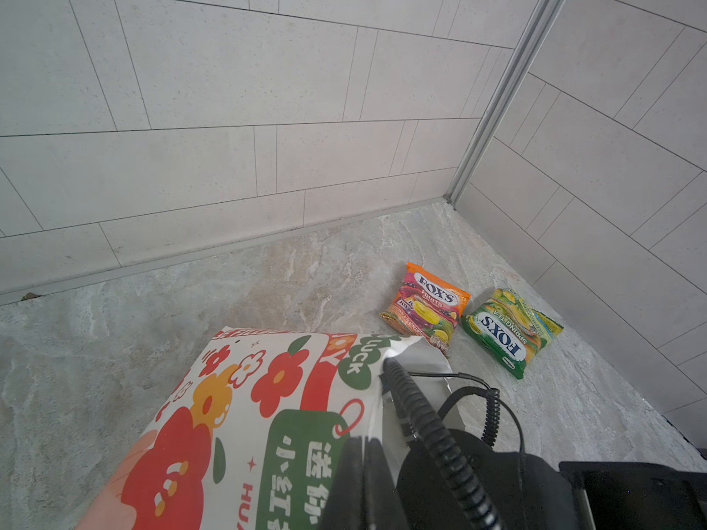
Prompt: So how far away from us is the point at (58, 443) in this picture in millimeters? Digits only.
Response: 325

Prompt: How much distance lies between the point at (504, 335) and the point at (634, 72), point to point in millimeters? Digits only.
Response: 475

Prompt: How much further from the lens than the point at (16, 96) is the point at (504, 335) in millimeters? Digits only.
Response: 197

Prompt: Camera distance of the point at (212, 190) in millimeters? Digits only.
Response: 505

Prompt: Quick one: depth of the point at (520, 274) in millimeters? Digits only.
Response: 756

Prompt: Please determine how far apart the point at (520, 274) and the point at (58, 443) are. Report lengths in millimeters. Digits only.
Response: 890

Prompt: Find the real distance, not the image one, between the point at (16, 96) and the point at (212, 190). Report lengths in millimeters. Digits only.
Response: 219

Prompt: Give me the difference in range between the point at (634, 72) and the point at (413, 514), the first being farther. Report lengths in millimeters. Digits only.
Response: 388

